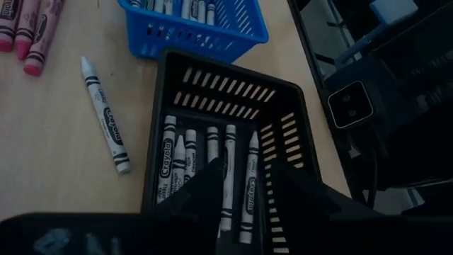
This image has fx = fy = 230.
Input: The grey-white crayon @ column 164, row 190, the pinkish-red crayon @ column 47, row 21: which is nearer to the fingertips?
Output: The grey-white crayon
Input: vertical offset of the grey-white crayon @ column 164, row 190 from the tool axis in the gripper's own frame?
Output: 1.3 inches down
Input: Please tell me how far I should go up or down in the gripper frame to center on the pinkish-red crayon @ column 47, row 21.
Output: 2.9 inches up
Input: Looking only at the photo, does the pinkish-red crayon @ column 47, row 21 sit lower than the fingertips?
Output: No
